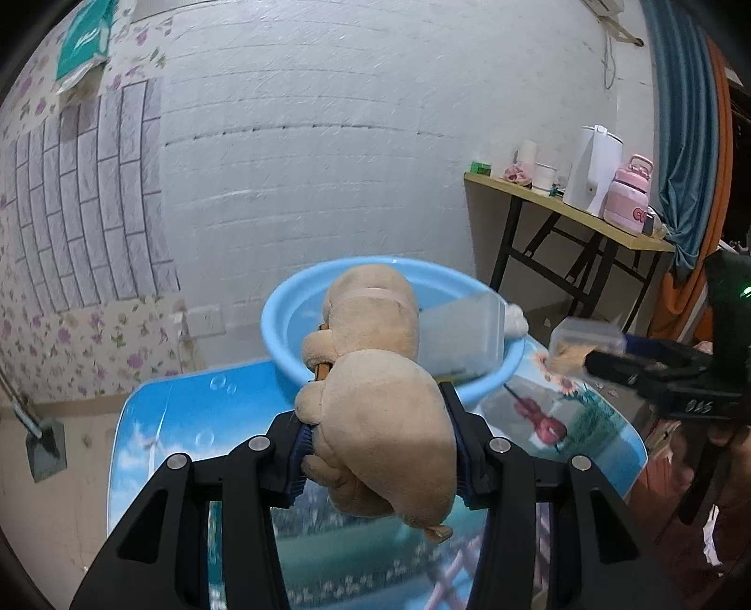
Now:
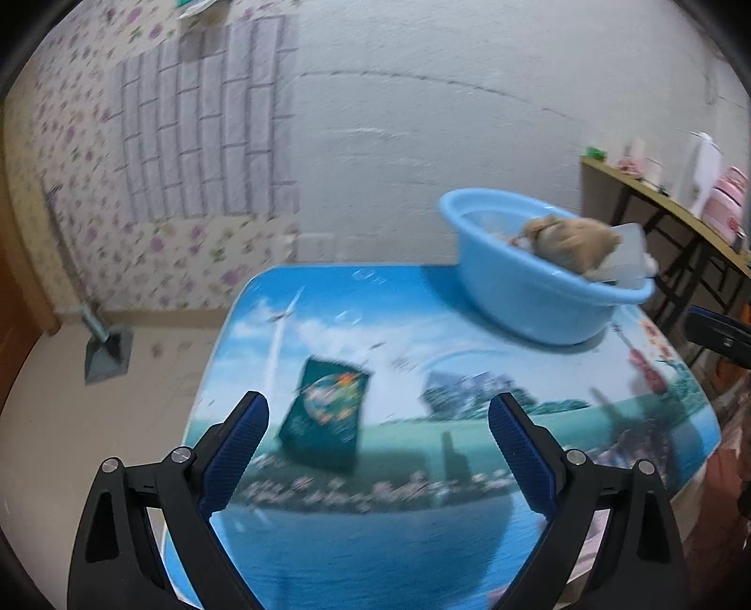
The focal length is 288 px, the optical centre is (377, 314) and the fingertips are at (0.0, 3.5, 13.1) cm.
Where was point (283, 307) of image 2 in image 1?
[152, 433]
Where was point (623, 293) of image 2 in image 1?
[471, 390]
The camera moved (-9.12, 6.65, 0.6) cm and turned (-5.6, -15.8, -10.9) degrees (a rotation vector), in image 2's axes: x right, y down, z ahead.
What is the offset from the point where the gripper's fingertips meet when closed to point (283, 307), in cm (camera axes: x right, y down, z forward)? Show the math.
In image 1: (152, 433)
Lens distortion: too large to triangulate
Estimated depth ≈ 27.8 cm
Right of the camera ≈ -9.4 cm
Down from the camera ≈ -0.6 cm
From the fingertips = (right, down, depth) − fingertips = (-9.4, -0.6, 27.8) − (0.0, 3.5, 13.1) = (-9.4, -4.1, 14.7) cm
Between the fingers? no
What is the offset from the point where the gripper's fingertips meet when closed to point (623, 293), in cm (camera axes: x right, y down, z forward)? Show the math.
In image 1: (471, 390)
Lens distortion: too large to triangulate
Estimated depth ≈ 15.9 cm
Right of the camera ≈ 18.6 cm
Down from the camera ≈ -1.5 cm
From the fingertips = (right, down, depth) − fingertips = (18.6, -1.5, 15.9) − (0.0, 3.5, 13.1) = (18.6, -5.0, 2.8) cm
Between the fingers? no
